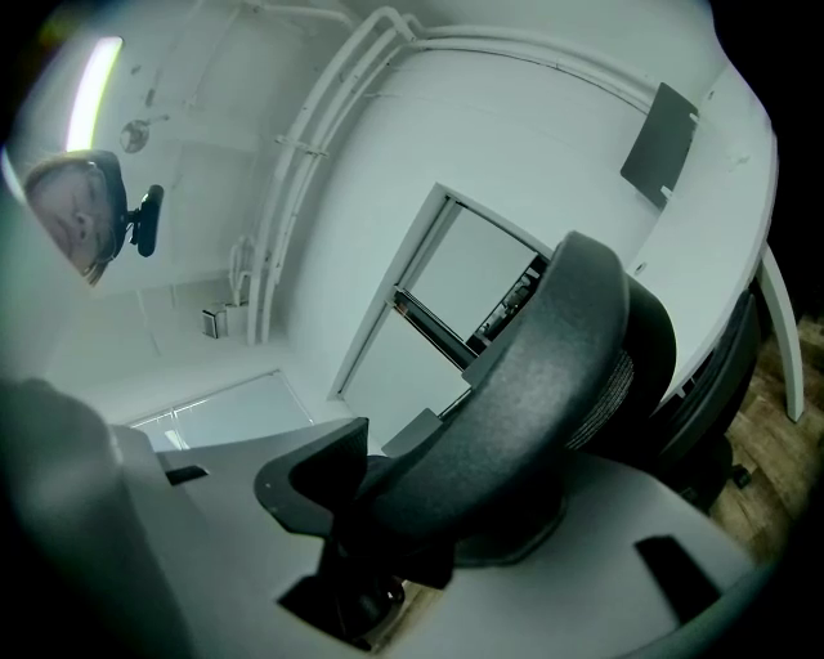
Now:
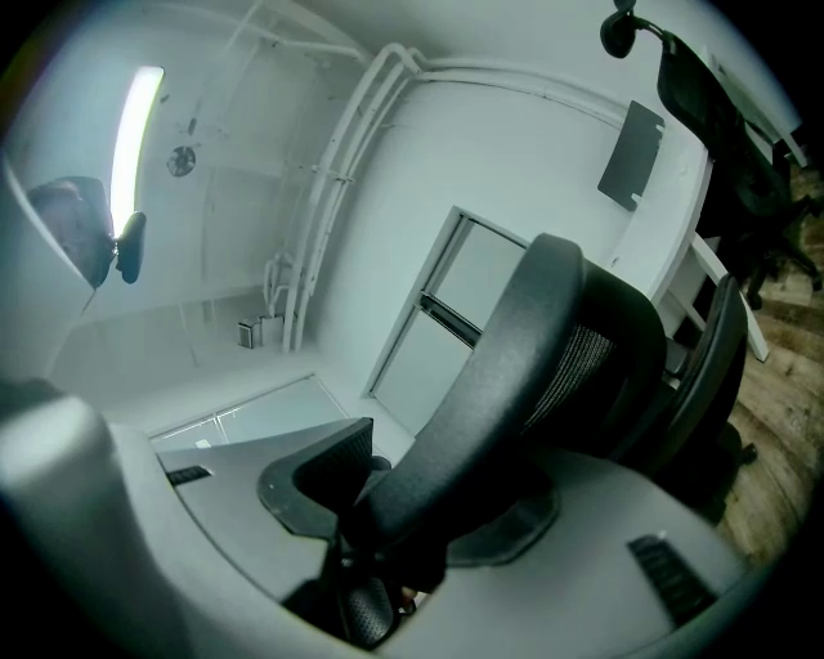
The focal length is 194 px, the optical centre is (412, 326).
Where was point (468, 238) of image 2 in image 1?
[453, 225]
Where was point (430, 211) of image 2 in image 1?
[409, 189]
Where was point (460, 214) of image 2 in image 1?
[445, 195]
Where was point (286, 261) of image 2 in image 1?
[250, 245]
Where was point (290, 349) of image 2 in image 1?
[255, 341]
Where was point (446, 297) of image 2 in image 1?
[421, 295]
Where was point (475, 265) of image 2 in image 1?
[460, 258]
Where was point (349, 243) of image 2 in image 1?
[320, 226]
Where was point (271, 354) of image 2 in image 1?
[236, 345]
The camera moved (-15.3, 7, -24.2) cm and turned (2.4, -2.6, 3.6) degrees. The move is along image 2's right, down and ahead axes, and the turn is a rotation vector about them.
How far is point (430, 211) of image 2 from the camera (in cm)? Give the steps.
In image 1: (409, 189)
Lens distortion: too large to triangulate
Depth: about 128.4 cm
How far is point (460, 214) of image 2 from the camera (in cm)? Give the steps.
In image 1: (445, 195)
Lens distortion: too large to triangulate
Depth: about 130.6 cm
